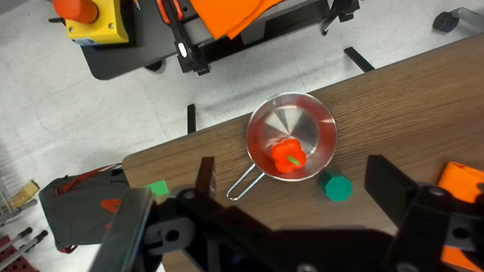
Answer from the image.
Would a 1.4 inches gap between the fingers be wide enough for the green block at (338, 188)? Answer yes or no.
no
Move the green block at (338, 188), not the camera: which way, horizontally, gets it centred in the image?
left
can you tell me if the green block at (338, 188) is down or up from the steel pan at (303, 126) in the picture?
down
